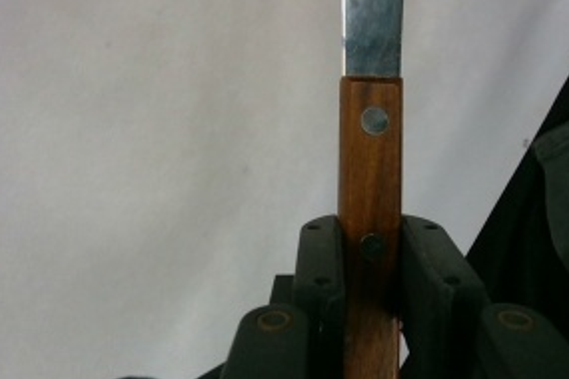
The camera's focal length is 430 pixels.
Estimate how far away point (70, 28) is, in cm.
13.1
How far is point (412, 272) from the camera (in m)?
0.082
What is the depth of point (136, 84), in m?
0.137
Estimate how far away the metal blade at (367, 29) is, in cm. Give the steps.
True size ≈ 1.1 cm
Endpoints: (344, 29), (400, 29)
Size in pixels = 400 - 344 = 56 px
Depth = focal length * true size / size in pixels = 430 * 1.1 / 56 = 8.4 cm
